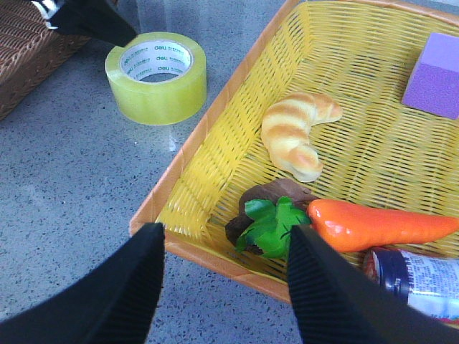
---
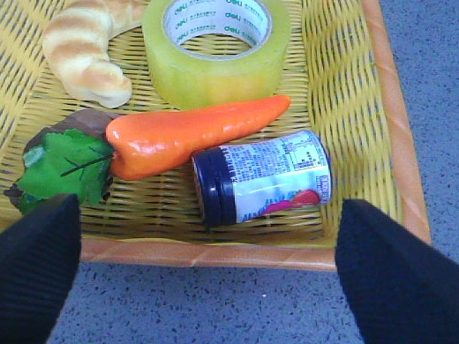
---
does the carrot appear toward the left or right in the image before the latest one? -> Right.
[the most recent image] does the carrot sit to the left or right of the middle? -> Left.
